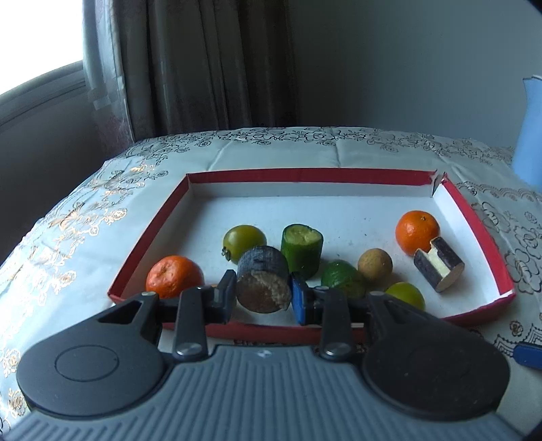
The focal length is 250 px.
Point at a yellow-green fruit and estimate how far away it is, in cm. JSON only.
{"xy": [244, 239], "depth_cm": 19.9}
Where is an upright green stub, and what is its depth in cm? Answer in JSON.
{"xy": [302, 249], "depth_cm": 18.6}
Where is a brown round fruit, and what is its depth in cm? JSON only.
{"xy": [375, 265], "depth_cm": 17.3}
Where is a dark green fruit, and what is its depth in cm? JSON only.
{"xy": [342, 277], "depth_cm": 16.2}
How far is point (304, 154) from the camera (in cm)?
39.9
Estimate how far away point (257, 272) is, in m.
0.125
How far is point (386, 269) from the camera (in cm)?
17.2
